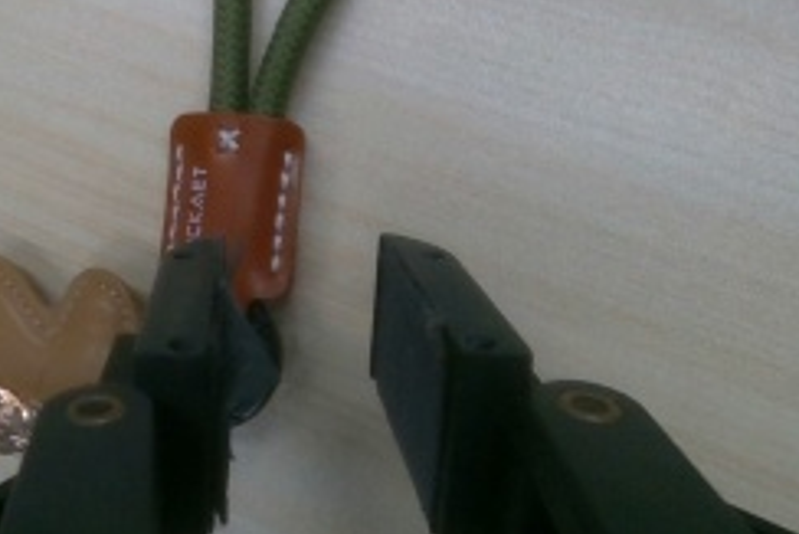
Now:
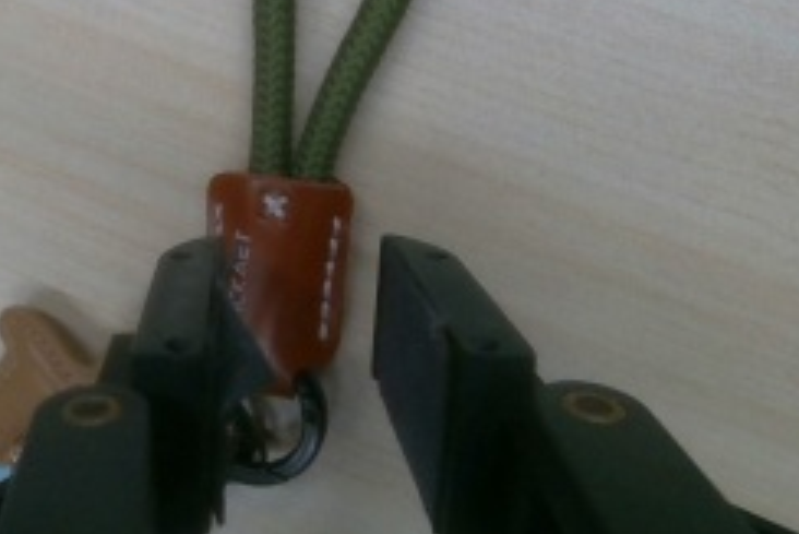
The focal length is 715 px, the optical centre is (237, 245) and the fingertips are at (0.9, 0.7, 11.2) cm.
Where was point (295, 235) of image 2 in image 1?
[249, 167]
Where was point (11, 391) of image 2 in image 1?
out of view
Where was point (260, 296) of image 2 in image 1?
[214, 226]
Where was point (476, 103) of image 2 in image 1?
[417, 51]
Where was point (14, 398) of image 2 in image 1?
out of view
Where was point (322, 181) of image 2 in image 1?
[273, 117]
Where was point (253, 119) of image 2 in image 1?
[213, 73]
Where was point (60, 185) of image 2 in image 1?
[36, 140]
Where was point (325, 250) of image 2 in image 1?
[277, 184]
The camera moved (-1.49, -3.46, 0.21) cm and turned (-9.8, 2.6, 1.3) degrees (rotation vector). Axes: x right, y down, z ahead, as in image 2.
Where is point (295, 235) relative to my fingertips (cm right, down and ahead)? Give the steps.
Same point in image 1: (249, 167)
Lens distortion: small
Corrected for the turn = (249, 167) rotated by (9.8, -2.6, -1.3) degrees = (213, 40)
Parallax in y = 40 - 235 = -195 px
Pixels from centre = 40 - 245 = -205 px
Depth = (focal length * move down - pixels from centre * move ahead) / parallax = (715 * (-3.46) - (-205) * 0.21) / (-195) = (-2473.9 - (-43.05)) / (-195) = -2430.85 / (-195) = 12.5 cm
Right of the camera = (x - centre x) * depth / focal length = (295 - 237) * 12.5 / 715 = 1.0 cm
Down from the camera = (y - centre y) * depth / focal length = (235 - 245) * 12.5 / 715 = -0.2 cm
From the fingertips = (right, down, depth) - fingertips = (1.0, -0.2, 12.5) - (0.9, 0.7, 11.2) = (0.1, -0.9, 1.3) cm
If I closed now, would that point be between the fingertips? maybe
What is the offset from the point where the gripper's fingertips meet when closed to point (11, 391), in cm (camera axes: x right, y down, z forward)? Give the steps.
Same point in image 1: out of view, so can't triangulate
Depth ≈ 14.8 cm
Right of the camera = (x - centre x) * depth / focal length = (11 - 237) * 14.8 / 715 = -4.7 cm
Down from the camera = (y - centre y) * depth / focal length = (391 - 245) * 14.8 / 715 = 3.0 cm
From the fingertips = (right, down, depth) - fingertips = (-4.7, 3.0, 14.8) - (0.9, 0.7, 11.2) = (-5.6, 2.3, 3.6) cm
If I closed now, would that point be between the fingertips? no
